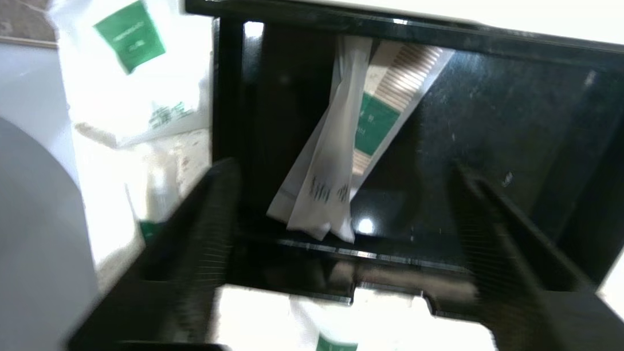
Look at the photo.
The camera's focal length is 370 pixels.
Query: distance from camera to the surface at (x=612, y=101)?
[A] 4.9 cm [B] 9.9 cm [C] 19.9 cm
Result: C
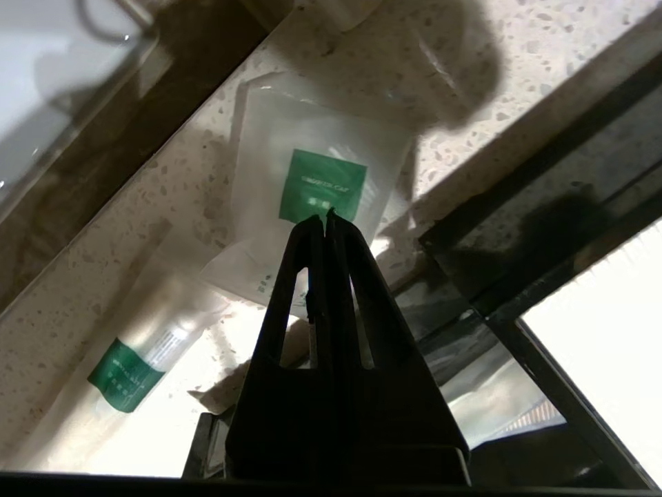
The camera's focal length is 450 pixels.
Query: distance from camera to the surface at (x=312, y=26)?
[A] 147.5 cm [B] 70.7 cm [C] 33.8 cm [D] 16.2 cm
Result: D
